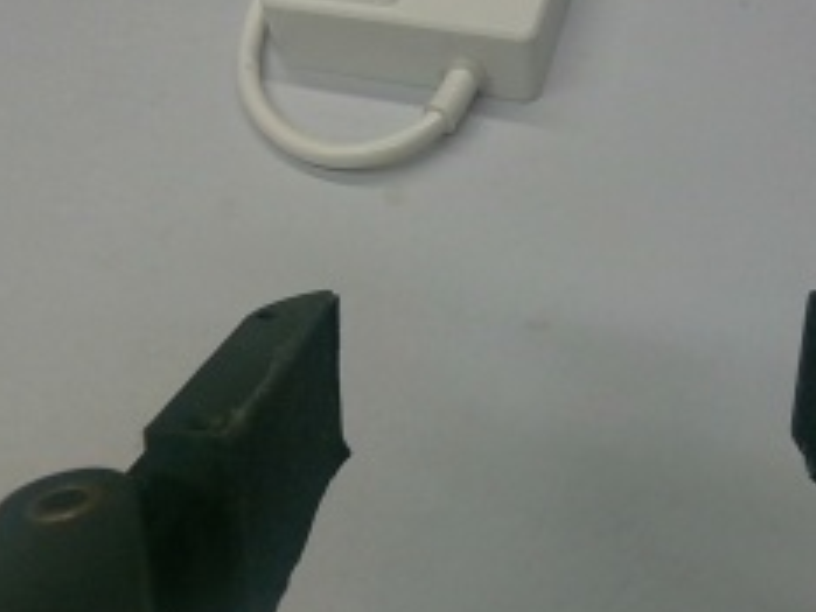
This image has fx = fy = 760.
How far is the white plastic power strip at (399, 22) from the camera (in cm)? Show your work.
True span ≈ 10.2 cm
Opposite edges: (246, 22), (558, 22)
Apparent span = 558 - 246 = 312 px
Depth = focal length · true span / apparent span = 760 · 10.2 / 312 = 24.8 cm
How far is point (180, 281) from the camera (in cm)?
20.6
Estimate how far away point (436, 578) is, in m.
0.164
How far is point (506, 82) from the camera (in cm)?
22.7
